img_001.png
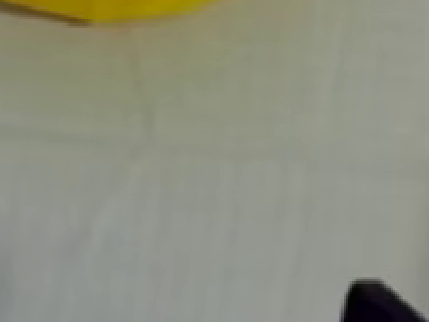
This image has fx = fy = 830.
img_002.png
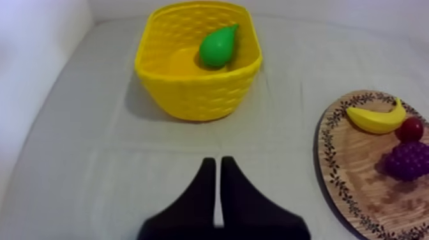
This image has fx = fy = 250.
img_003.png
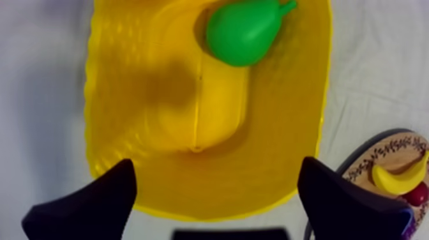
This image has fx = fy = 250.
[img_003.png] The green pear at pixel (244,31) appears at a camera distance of 20.9 centimetres.
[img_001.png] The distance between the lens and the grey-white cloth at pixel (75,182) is 37.3 centimetres.
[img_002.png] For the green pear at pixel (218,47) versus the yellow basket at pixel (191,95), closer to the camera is the yellow basket.
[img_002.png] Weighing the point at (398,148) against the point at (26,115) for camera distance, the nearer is the point at (398,148).
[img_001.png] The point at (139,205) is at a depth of 37.8 centimetres.
